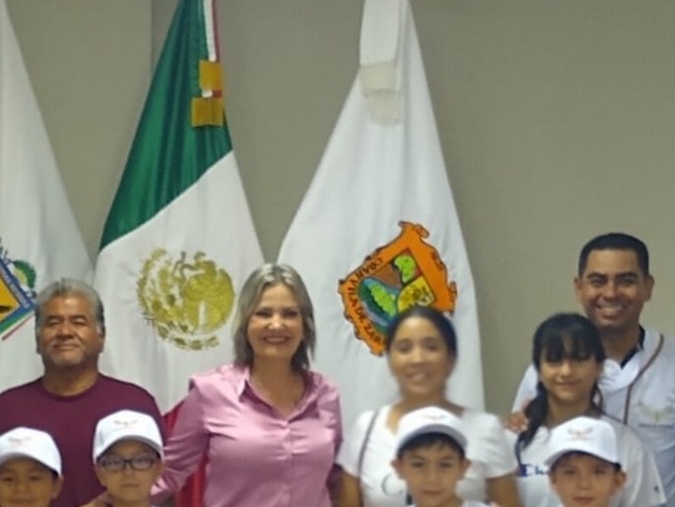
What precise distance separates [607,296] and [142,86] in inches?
68.4

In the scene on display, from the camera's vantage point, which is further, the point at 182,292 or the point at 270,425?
the point at 182,292

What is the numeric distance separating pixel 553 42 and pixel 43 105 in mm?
1646

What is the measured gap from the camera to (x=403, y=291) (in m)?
5.47

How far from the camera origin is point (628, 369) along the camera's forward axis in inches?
184

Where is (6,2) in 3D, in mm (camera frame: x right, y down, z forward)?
(-1035, -787, 5473)

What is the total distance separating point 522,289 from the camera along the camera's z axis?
5.71 meters

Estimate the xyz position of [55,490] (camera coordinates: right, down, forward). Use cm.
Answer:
(-69, 58, 422)

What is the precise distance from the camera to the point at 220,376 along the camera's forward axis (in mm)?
4581

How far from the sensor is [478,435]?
4472 millimetres

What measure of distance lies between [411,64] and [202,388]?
149 centimetres

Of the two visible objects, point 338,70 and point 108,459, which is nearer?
point 108,459

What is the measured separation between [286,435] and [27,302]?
1.27m

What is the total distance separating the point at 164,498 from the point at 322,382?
516 millimetres

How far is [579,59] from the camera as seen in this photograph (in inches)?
226

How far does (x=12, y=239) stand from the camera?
5.37 metres

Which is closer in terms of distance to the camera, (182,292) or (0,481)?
(0,481)

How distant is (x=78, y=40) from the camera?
5.50 metres

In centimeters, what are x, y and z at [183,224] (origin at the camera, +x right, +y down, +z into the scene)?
(-48, -9, 541)

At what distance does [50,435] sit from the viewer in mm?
4389

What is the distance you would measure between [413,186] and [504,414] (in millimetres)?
803
